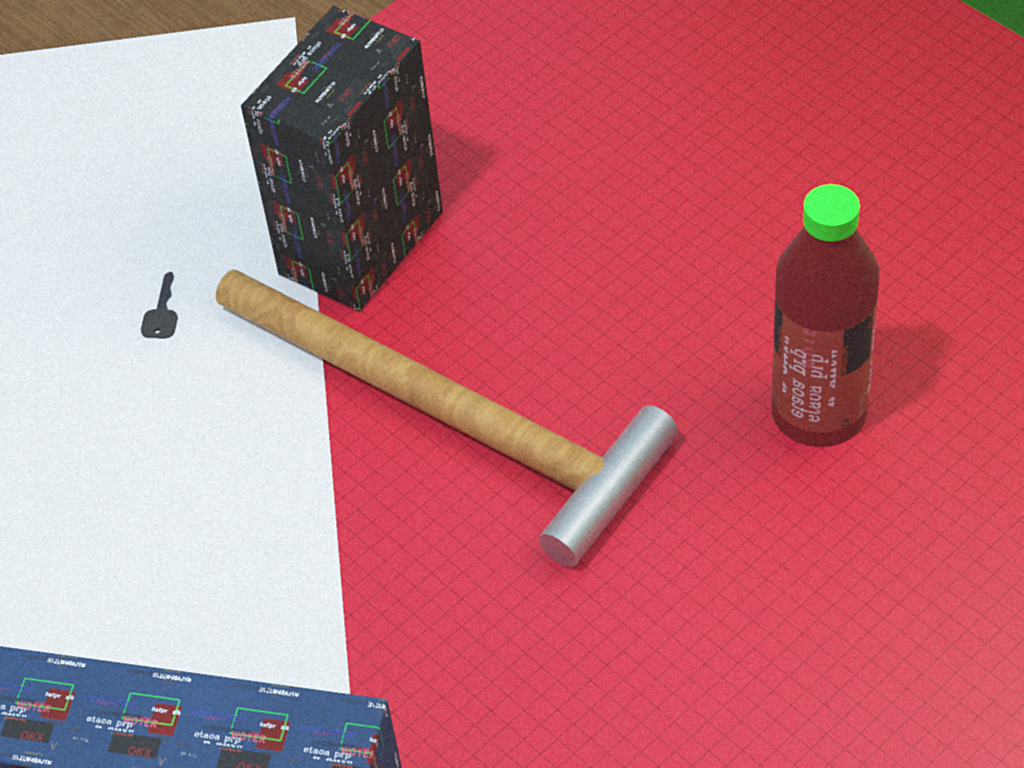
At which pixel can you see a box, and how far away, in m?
(345, 156), 1.401 m

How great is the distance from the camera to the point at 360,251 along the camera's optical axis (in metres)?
1.467

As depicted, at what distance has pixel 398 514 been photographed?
140.3cm

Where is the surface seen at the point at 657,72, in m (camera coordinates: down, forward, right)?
(-0.215, 1.616, 0.100)

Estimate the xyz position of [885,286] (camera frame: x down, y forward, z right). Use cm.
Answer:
(-6.2, 148.6, 23.7)

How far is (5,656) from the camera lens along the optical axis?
1.172 metres

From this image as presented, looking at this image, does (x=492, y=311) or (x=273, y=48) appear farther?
(x=273, y=48)

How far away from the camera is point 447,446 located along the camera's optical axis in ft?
4.697

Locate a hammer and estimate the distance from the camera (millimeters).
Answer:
(473, 415), 1414 millimeters

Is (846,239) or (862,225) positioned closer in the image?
(846,239)

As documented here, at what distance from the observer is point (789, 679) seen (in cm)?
131.6

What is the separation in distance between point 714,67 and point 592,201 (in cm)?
14.7

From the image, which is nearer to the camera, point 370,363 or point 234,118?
point 370,363

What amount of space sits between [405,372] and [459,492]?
0.084 metres

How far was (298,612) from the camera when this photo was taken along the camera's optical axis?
1364 millimetres

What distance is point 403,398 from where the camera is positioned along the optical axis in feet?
4.723

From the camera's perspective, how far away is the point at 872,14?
1637 millimetres

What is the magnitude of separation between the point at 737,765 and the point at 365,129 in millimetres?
437

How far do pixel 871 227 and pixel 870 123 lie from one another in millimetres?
93
